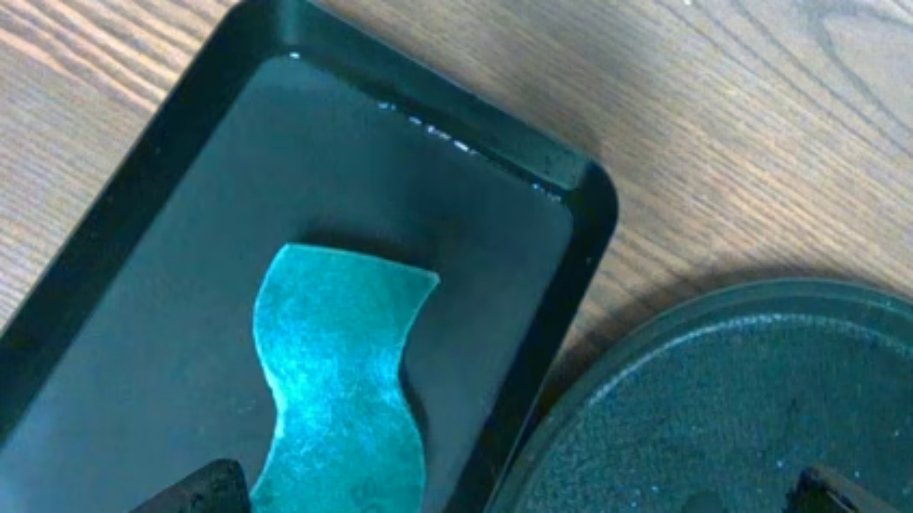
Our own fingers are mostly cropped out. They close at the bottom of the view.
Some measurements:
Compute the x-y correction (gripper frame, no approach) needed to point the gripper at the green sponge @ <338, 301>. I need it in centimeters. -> left: 7.3; down: 7.1
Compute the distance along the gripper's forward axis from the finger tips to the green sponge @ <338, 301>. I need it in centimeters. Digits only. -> 17.6
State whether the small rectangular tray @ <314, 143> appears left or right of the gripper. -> left
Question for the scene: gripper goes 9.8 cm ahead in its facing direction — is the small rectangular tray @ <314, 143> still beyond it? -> yes
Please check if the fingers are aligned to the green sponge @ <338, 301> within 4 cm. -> no
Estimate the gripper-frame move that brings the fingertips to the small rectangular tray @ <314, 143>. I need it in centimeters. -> left: 9.5; down: 2.6; forward: 24.4
